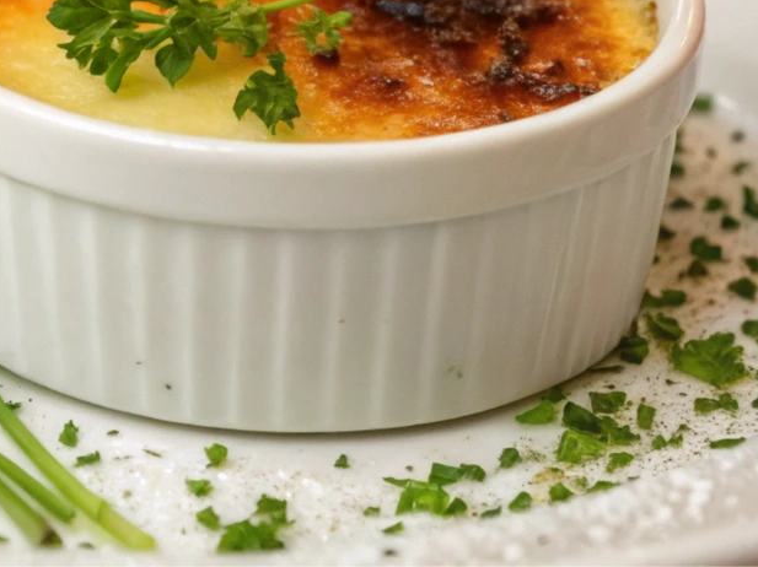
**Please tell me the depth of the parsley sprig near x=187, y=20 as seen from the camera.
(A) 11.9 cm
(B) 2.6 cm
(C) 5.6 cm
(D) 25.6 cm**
(D)

